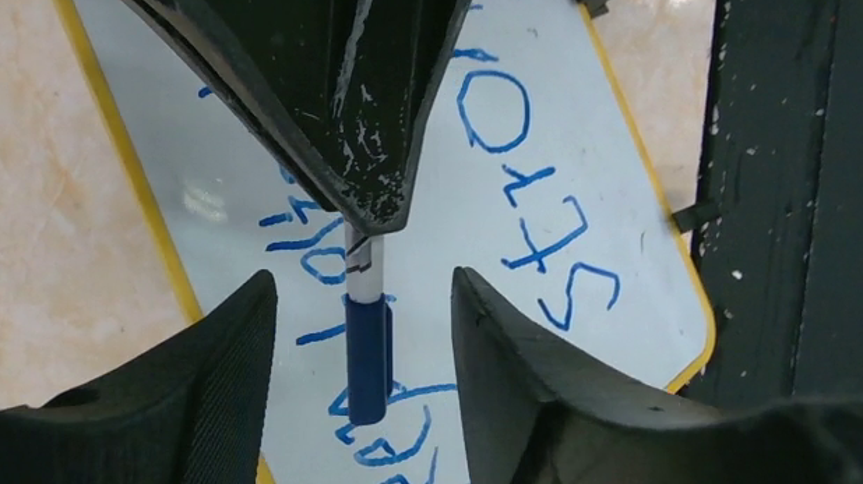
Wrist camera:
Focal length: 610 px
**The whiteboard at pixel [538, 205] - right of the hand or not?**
yes

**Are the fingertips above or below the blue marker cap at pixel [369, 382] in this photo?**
The fingertips appear above the blue marker cap at pixel [369, 382] in the photo.

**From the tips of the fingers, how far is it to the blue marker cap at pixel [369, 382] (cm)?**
About 4 cm from the blue marker cap at pixel [369, 382].

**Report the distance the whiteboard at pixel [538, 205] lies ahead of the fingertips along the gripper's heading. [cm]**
I'd say 12 cm.

